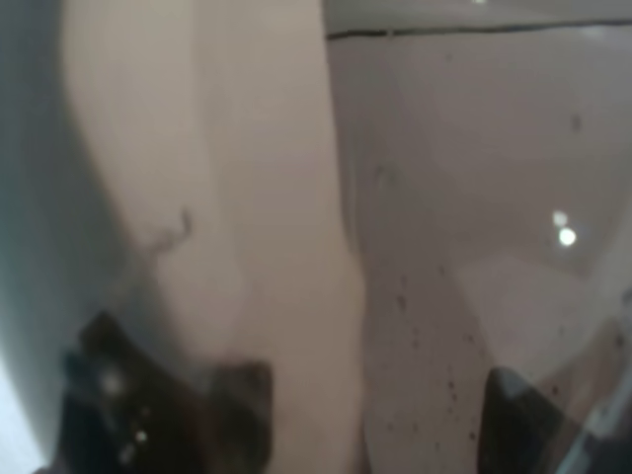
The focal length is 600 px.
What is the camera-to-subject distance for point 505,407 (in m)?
0.104

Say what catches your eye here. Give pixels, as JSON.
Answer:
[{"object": "bottle", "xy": [267, 197]}]

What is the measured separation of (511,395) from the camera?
10.7 cm

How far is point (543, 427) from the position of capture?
0.316 ft
